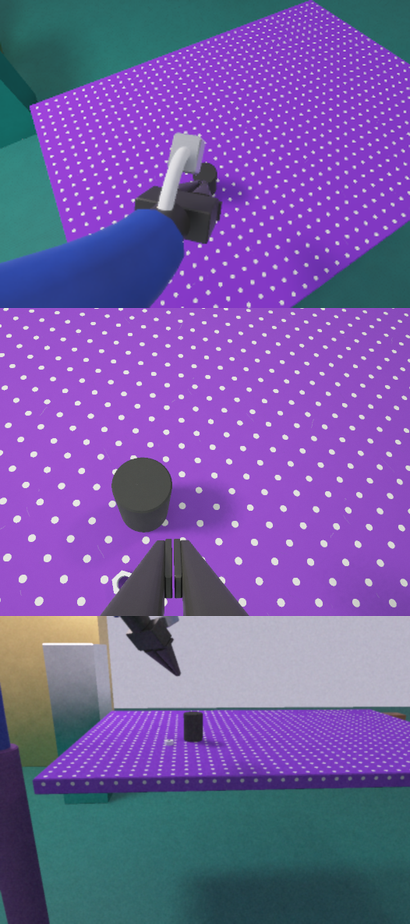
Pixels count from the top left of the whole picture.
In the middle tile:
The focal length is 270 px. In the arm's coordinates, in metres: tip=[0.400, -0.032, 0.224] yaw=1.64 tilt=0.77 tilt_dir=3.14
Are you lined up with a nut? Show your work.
Nut: pixel (117, 579)
Spot straight below the gripper: (160, 577)
Error right in the picture ≈ -0.038 m
Error up in the picture ≈ -0.002 m
Picture right, in the arm's axes = (cos(yaw), sin(yaw)) = (cos(1.64), sin(1.64)) = (-0.069, 0.998)
Picture up, in the arm's axes = (-sin(yaw), cos(yaw)) = (-0.998, -0.069)
Move = error right * picture right + error up * picture up = -0.038 * (-0.069, 0.998) + (-0.002) * (-0.998, -0.069) = (0.005, -0.038) m
Target = tip + move = (0.400, -0.032) + (0.005, -0.038) = (0.405, -0.070) m
Distance to move = sqrt(0.005^2 + (-0.038)^2) = 0.038 m
Lined up (within 0.02 m)? 0.038 >= 0.02, so no
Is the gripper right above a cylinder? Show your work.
Cylinder: pixel (142, 493)
Spot straight below the gripper: (160, 577)
Error right in the picture ≈ -0.015 m
Error up in the picture ≈ 0.056 m
Picture right, in the arm's axes = (cos(yaw), sin(yaw)) = (cos(1.64), sin(1.64)) = (-0.069, 0.998)
Picture up, in the arm's axes = (-sin(yaw), cos(yaw)) = (-0.998, -0.069)
Move = error right * picture right + error up * picture up = -0.015 * (-0.069, 0.998) + 0.056 * (-0.998, -0.069) = (-0.055, -0.019) m
Target = tip + move = (0.400, -0.032) + (-0.055, -0.019) = (0.345, -0.051) m
Distance to move = sqrt((-0.055)^2 + (-0.019)^2) = 0.058 m
Lined up (within 0.02 m)? 0.058 >= 0.02, so no
